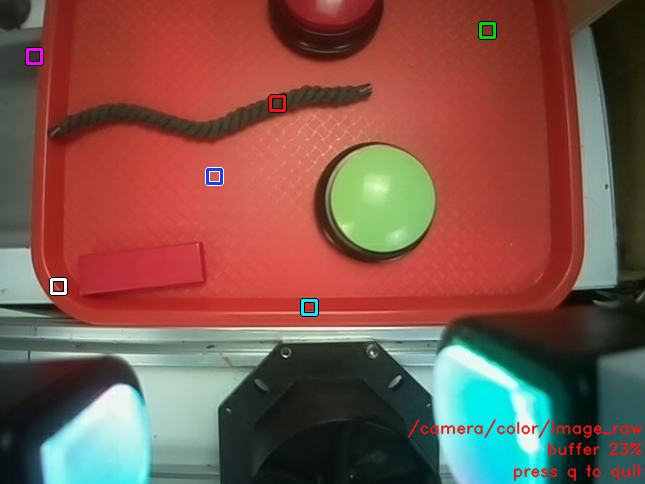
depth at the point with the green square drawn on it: 305 mm.
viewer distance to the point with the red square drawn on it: 279 mm.
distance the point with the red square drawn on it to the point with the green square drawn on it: 179 mm.
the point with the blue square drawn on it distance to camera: 286 mm.
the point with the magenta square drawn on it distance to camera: 278 mm.
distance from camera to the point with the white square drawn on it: 264 mm.
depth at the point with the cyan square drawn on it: 283 mm.
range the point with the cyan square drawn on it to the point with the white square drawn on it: 184 mm.
